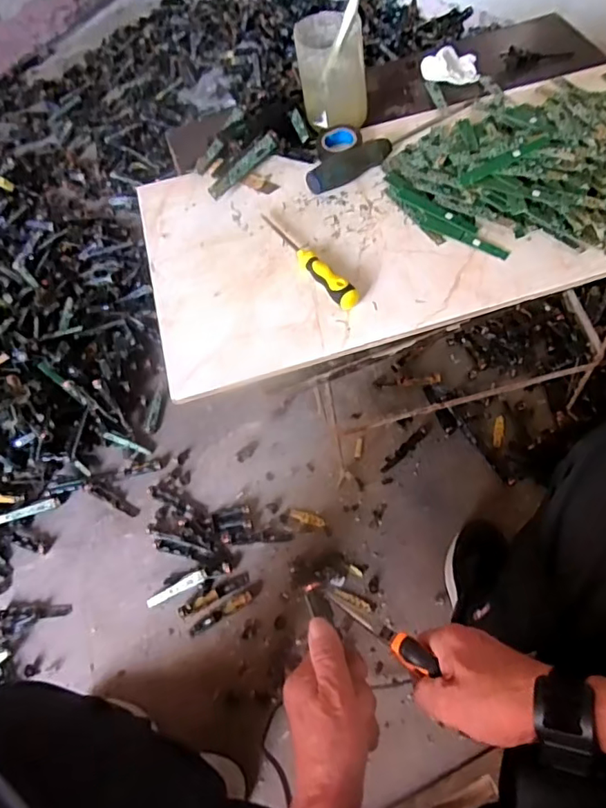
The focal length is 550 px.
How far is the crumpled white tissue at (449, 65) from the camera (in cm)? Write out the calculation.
Opposite edges: (420, 66), (479, 74)
Physical size parallel to the image plane ~ 7.6 cm
Size in pixels = sqrt((479 - 420)**2 + (74 - 66)**2) = 60 px
Depth = focal length * physical size / size in pixels = 550 * 7.6 / 60 = 69.7 cm
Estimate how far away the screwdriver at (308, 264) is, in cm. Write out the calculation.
Opposite edges: (262, 214), (355, 306)
Physical size parallel to the image plane ~ 12.9 cm
Size in pixels = sqrt((355 - 262)**2 + (306 - 214)**2) = 131 px
Depth = focal length * physical size / size in pixels = 550 * 12.9 / 131 = 54.2 cm
